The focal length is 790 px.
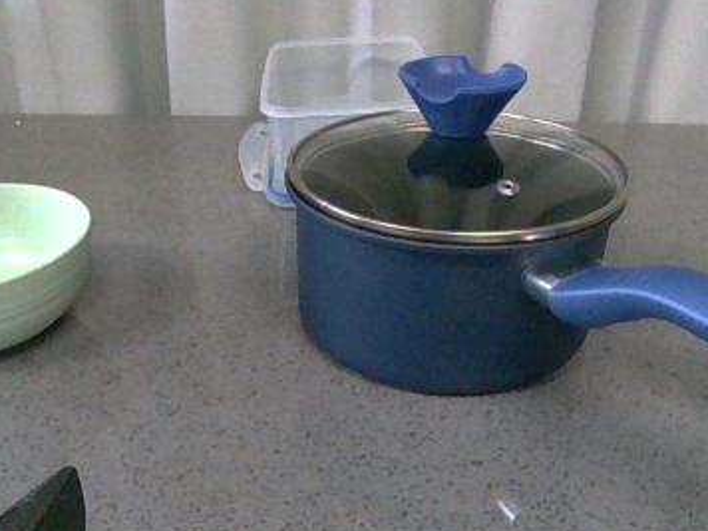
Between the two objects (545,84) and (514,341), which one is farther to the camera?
(545,84)

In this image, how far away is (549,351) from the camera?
15.04 inches

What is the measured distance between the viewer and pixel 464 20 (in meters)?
0.747

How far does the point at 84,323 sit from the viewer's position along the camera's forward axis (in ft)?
1.436

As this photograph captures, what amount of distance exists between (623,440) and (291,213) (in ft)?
0.972

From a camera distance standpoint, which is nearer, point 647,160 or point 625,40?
point 647,160

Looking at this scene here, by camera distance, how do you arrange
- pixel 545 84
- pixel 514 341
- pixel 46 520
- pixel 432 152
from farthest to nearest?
pixel 545 84, pixel 432 152, pixel 514 341, pixel 46 520

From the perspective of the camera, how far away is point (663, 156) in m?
0.691

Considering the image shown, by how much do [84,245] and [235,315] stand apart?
0.298 feet

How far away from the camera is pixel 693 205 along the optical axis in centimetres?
59.8

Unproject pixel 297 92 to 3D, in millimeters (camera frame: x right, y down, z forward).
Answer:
(-53, -160, 744)

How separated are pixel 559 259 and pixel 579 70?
44.2 cm

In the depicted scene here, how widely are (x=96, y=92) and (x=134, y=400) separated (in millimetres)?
473

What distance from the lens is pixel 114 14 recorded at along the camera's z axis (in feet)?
2.435

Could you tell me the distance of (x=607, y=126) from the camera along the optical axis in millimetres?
759

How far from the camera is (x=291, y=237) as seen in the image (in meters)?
0.539

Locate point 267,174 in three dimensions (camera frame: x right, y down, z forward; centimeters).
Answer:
(-6.4, -6.7, 58.9)

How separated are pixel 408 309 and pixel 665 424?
132mm

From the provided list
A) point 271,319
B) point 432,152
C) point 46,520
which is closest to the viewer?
point 46,520

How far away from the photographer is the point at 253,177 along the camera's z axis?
61.5 centimetres

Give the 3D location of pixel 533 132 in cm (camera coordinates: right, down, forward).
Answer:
(9.7, -7.1, 43.4)

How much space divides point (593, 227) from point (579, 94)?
433mm

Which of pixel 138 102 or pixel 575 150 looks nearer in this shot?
pixel 575 150
